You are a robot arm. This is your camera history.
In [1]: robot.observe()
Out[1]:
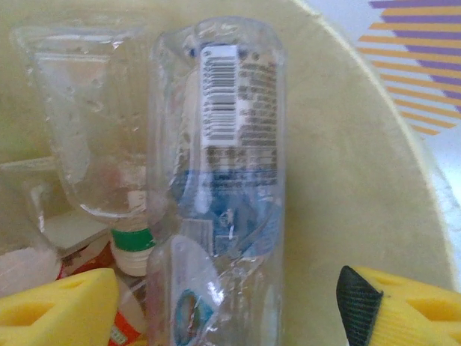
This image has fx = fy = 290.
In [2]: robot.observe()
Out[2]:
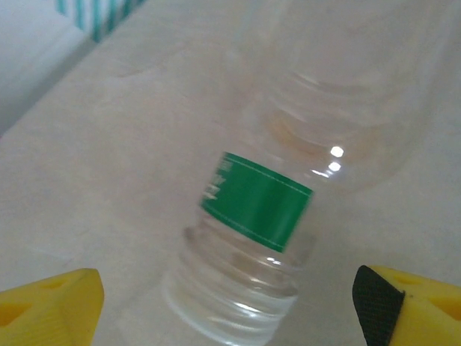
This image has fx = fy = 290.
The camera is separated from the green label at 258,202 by 7.8 centimeters.
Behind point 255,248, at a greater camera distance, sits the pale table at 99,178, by 7.2 centimeters.
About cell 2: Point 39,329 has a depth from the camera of 6.3 centimeters.
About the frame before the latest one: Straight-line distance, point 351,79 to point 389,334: 9.6 centimeters.
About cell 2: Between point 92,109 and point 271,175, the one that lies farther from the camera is point 92,109.
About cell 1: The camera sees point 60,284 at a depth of 7.7 centimeters.
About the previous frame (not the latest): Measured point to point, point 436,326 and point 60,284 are 8.8 centimeters apart.
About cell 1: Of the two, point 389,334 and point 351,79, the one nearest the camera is point 389,334.
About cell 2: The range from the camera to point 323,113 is 12.5 centimeters.
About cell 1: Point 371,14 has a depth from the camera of 19.8 centimeters.
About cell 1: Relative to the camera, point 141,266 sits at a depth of 19.0 centimeters.
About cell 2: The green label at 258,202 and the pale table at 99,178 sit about 10.3 centimeters from each other.
